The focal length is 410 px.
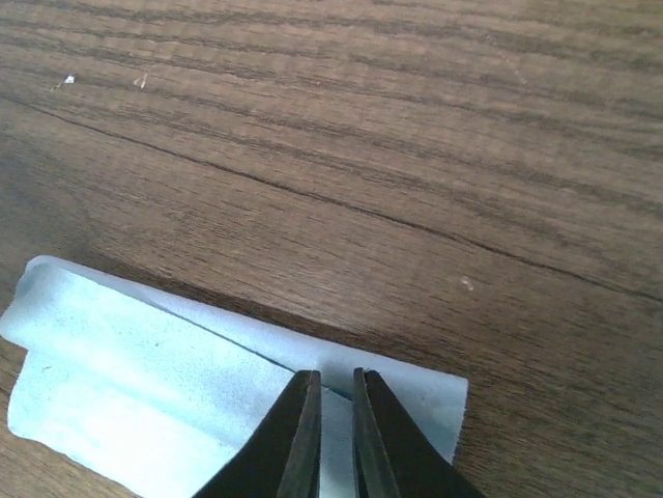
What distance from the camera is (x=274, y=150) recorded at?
12.9 centimetres

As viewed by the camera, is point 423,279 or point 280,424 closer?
point 280,424

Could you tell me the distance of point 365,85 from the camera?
0.12m

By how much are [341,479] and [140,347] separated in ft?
0.21

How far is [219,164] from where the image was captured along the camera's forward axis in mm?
133

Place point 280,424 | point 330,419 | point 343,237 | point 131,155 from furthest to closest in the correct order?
point 131,155, point 343,237, point 330,419, point 280,424

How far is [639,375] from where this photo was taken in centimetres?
9.5

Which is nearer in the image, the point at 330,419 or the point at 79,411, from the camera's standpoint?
the point at 330,419

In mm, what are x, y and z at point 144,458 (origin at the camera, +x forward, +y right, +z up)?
(120, -55, -62)

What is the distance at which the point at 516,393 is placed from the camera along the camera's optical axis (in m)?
0.10

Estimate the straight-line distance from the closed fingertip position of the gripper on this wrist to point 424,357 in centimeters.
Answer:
2.7

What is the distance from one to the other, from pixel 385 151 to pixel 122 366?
97mm

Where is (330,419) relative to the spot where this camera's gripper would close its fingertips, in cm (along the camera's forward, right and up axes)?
(0.3, -0.1, -0.7)

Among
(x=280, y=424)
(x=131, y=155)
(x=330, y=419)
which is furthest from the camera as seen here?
(x=131, y=155)

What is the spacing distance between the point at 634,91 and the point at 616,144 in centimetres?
1.5

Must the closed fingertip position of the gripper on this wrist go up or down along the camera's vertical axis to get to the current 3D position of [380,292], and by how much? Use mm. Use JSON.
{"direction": "up", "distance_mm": 22}

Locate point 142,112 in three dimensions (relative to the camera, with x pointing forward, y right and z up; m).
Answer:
(0.145, -0.068, 0.049)

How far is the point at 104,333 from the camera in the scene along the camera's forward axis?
11.6 cm

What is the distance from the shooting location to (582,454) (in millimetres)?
95

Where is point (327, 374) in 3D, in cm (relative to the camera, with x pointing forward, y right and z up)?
(10.2, 0.0, -3.2)

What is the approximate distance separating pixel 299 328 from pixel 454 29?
101 millimetres

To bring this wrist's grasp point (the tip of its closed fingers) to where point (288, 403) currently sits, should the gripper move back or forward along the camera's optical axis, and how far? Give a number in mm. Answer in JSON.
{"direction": "back", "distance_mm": 20}

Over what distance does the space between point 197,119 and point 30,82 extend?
0.08 metres

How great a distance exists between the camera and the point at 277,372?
104mm

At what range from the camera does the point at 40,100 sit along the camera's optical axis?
15.9 centimetres

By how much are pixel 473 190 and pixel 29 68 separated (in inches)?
7.08
